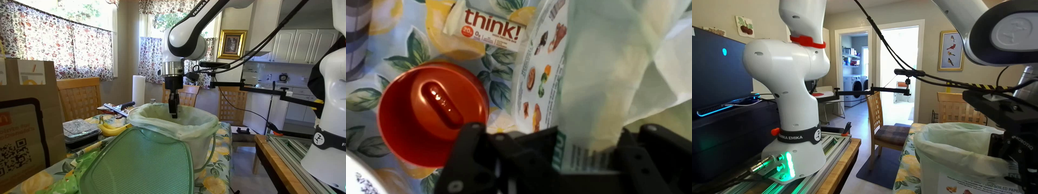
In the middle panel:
pixel (644, 188) depth value = 3 inches
depth at pixel (597, 160) = 5 inches
Euclidean distance the lid at (430, 116) to the protein bar at (492, 28) = 6 inches
distance camera to the protein bar at (492, 28) = 12 inches
the lid at (430, 116) depth from viewpoint = 13 inches
